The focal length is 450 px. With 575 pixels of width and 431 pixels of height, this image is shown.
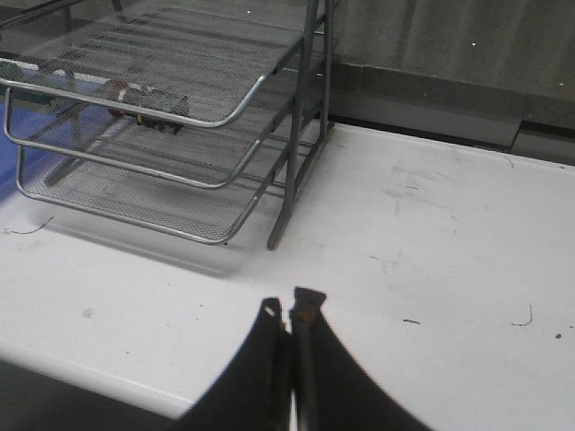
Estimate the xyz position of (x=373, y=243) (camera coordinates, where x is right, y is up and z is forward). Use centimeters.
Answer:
(9.4, -3.0, 49.5)

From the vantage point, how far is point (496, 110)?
618 mm

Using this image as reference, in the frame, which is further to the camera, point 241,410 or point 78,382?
point 78,382

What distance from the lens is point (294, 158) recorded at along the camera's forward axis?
484 mm

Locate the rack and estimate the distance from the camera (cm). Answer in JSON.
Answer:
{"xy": [212, 125], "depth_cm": 35.6}

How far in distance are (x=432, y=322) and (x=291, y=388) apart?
1.151ft

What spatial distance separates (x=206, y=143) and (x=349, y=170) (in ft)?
0.638

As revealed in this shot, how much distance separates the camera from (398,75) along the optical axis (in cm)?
62.6

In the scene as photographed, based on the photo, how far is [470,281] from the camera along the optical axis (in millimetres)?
460

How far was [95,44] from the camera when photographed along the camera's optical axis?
18.55 inches

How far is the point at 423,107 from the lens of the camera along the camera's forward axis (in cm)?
64.7

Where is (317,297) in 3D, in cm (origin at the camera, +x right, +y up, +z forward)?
(0.7, -2.0, 11.2)

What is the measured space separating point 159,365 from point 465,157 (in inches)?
19.23

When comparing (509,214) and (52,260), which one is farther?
(509,214)

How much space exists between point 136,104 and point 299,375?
344 mm

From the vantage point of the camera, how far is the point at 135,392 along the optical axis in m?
0.351

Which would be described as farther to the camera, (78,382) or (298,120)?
(298,120)

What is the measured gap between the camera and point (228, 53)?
18.54 inches
